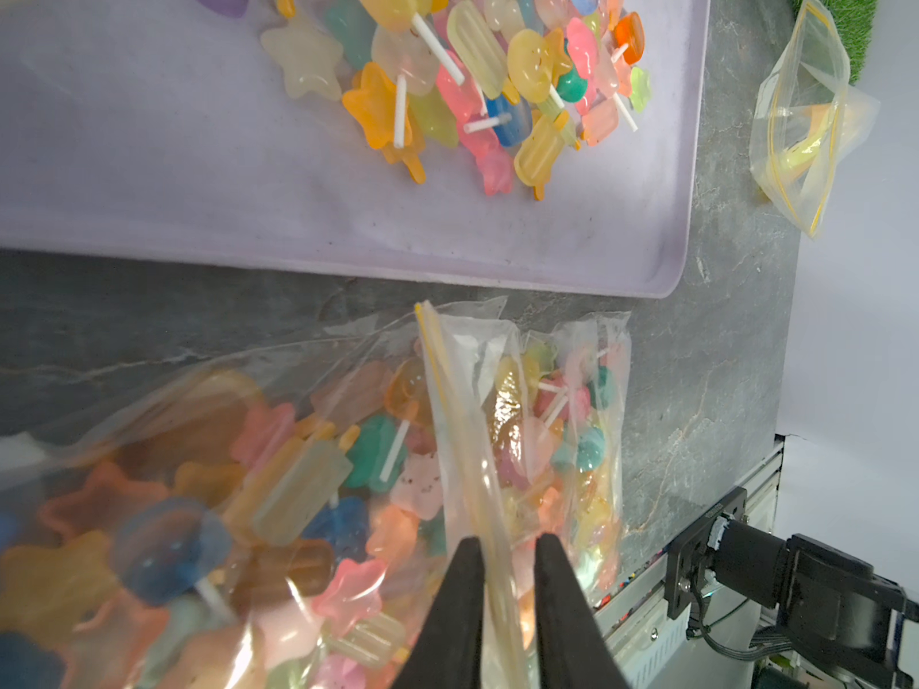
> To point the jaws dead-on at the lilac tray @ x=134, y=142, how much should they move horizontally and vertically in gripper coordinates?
3.3 inches left; 3.4 inches up.
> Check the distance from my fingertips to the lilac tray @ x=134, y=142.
Approx. 5.0 inches.
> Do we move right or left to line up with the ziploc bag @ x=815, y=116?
Right.
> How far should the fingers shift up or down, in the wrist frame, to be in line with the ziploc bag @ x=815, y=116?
3.9 inches up.
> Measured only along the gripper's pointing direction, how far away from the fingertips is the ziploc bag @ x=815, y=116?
Approx. 12.3 inches.
